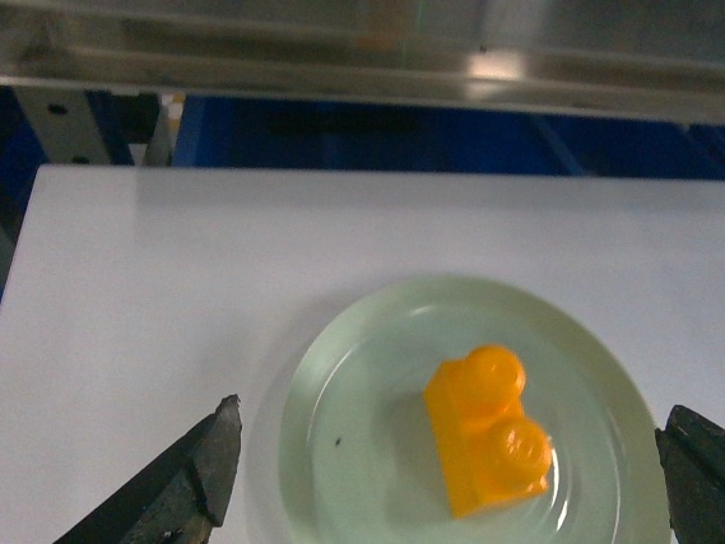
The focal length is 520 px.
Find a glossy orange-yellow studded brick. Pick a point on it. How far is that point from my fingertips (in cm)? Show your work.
Where the fingertips would meet: pixel (449, 433), depth: about 10.0 cm
Glossy orange-yellow studded brick: pixel (489, 428), depth: about 20.7 cm
Forward = object depth - fingertip depth = 20.7 - 10.0 = 10.7 cm
Right of the fingertips: about 2.5 cm
Down from the fingertips: about 2.2 cm
Total distance = sqrt(forward^2 + right^2 + down^2) = sqrt(10.7^2 + 2.5^2 + 2.2^2) = 11.2 cm
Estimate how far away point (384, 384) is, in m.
0.26
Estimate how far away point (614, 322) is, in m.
0.32
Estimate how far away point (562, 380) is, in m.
0.28
